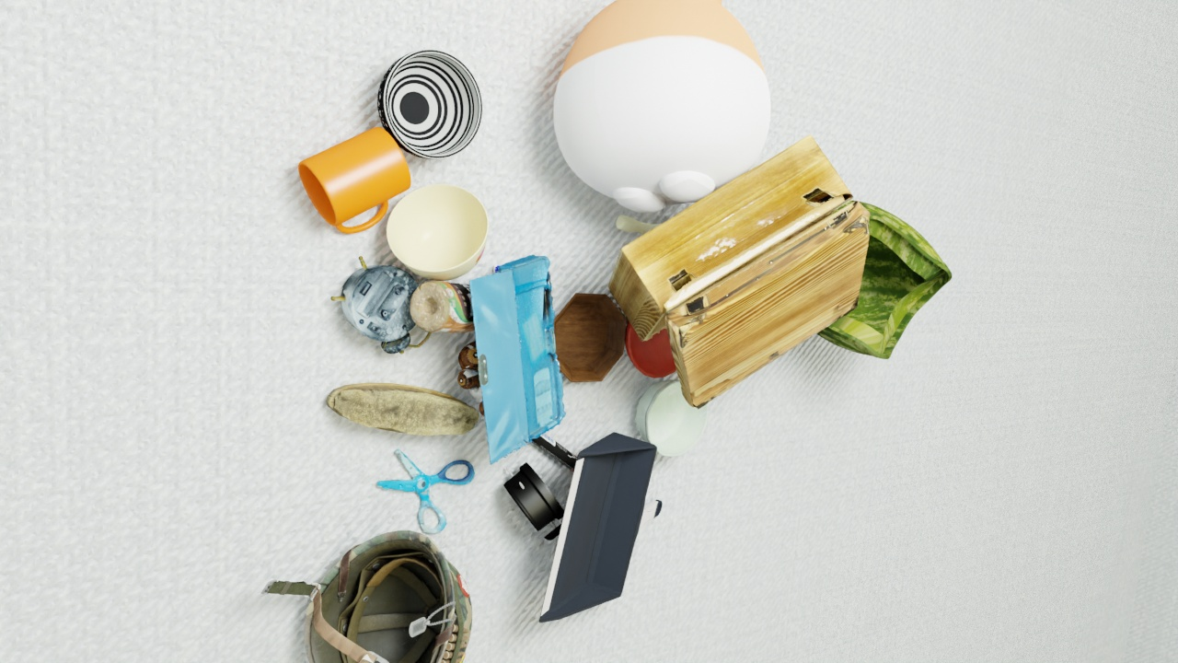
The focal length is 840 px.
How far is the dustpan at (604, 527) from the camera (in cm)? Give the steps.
Edge pixels: (621, 433), (579, 612)
Real span across the view ≈ 26.1 cm
Apparent span = √((621 - 579)² + (612 - 433)²) = 184 px
Depth = focal length × real span / apparent span = 840 × 26.1 / 184 = 119.2 cm
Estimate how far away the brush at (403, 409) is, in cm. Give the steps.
Edge pixels: (328, 395), (478, 422)
Real span across the view ≈ 18.7 cm
Apparent span = √((478 - 328)² + (422 - 395)²) = 152 px
Depth = focal length × real span / apparent span = 840 × 18.7 / 152 = 103.3 cm
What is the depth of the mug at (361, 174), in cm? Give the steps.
Edge pixels: (313, 205), (406, 160)
Real span across the view ≈ 11.6 cm
Apparent span = √((406 - 313)² + (205 - 160)²) = 103 px
Depth = focal length × real span / apparent span = 840 × 11.6 / 103 = 94.6 cm
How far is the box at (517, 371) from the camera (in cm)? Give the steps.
Edge pixels: (508, 263), (527, 442)
Real span across the view ≈ 22.5 cm
Apparent span = √((527 - 508)² + (442 - 263)²) = 180 px
Depth = focal length × real span / apparent span = 840 × 22.5 / 180 = 105.0 cm
